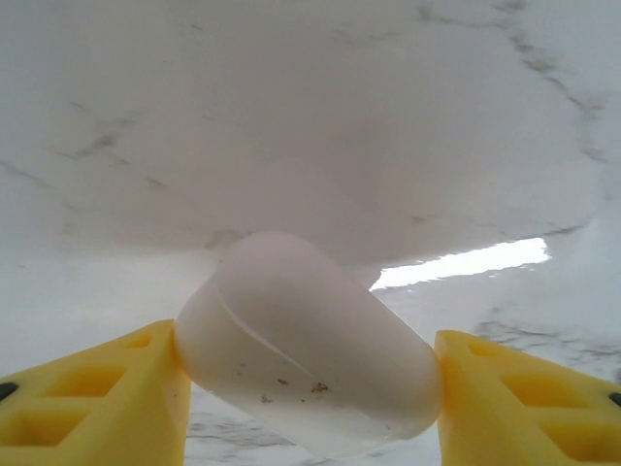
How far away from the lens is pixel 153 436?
0.073m

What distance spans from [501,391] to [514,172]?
0.198 ft

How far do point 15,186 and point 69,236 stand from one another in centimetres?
1.9

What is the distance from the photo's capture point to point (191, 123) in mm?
96

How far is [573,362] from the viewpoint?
12.8cm

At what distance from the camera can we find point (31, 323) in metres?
0.124

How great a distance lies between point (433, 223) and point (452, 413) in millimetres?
50

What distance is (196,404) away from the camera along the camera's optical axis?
0.452ft

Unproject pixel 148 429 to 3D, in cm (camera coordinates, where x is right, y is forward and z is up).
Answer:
(-3.0, 7.1, -3.7)

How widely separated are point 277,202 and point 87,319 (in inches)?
2.98

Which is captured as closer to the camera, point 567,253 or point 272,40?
point 272,40

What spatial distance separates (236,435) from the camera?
144 mm

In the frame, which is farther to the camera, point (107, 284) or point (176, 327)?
point (107, 284)

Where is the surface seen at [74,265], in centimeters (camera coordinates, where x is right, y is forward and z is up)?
(-7.1, 11.4, -1.0)

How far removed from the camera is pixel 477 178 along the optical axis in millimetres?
101

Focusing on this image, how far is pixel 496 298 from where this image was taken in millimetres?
117

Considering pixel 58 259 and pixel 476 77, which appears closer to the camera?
pixel 476 77

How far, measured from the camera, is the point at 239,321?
76 mm

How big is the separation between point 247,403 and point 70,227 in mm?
73

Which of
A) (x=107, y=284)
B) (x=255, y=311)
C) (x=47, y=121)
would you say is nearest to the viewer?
(x=255, y=311)

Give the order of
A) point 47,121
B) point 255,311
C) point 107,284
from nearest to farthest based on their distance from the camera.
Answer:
point 255,311
point 47,121
point 107,284

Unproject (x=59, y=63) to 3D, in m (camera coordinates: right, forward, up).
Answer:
(-0.061, 0.091, 0.041)

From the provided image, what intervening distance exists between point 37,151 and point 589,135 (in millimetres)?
145
